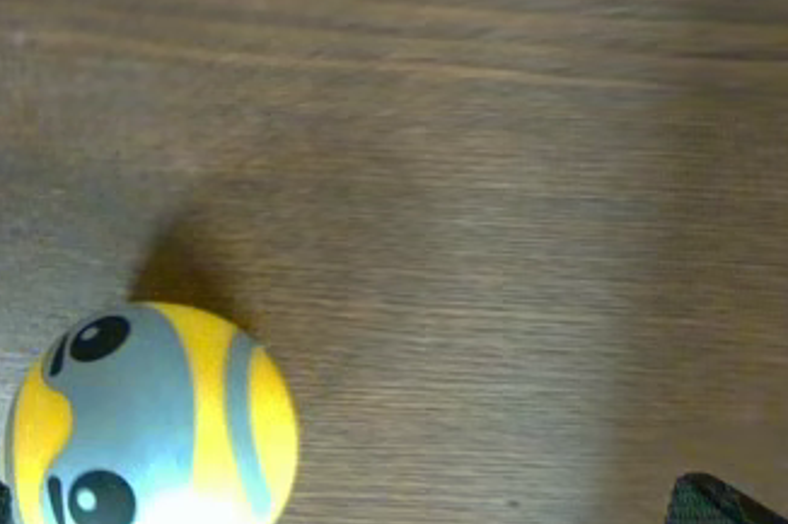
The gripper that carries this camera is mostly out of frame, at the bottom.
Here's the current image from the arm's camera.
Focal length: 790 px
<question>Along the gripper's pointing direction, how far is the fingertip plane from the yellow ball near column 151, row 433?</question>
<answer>39 mm or so.</answer>
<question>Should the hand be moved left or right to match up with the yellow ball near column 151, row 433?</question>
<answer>I'm going with left.</answer>
